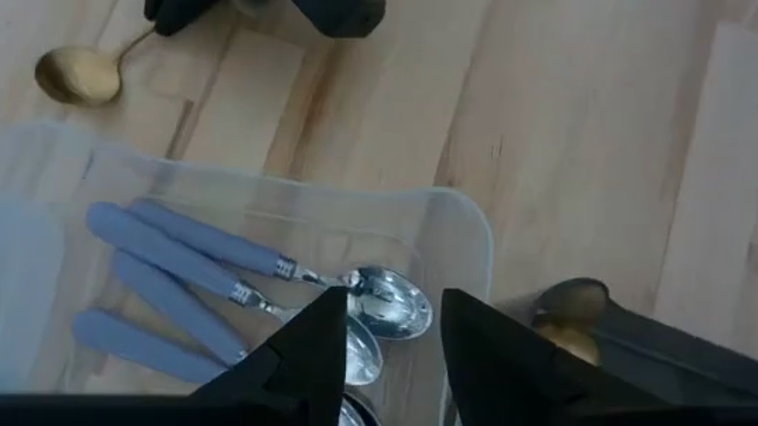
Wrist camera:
(1) State the distance between the gripper fingertips and the gold spoon at 76,72.
Solution: 251 millimeters.
(2) What is the current distance between the fingertips and the lavender-grey handle at 113,224?
Solution: 190 millimeters.
